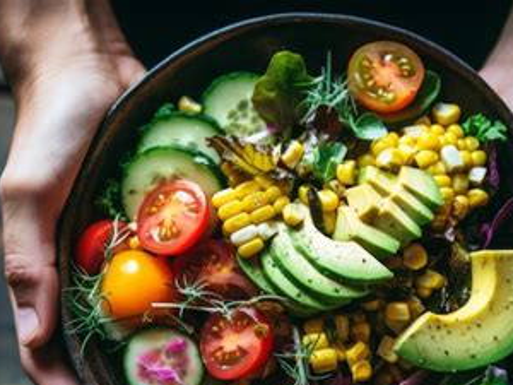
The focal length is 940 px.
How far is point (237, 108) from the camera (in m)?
0.426
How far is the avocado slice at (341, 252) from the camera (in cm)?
38.2
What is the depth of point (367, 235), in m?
0.385
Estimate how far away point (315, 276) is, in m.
0.382
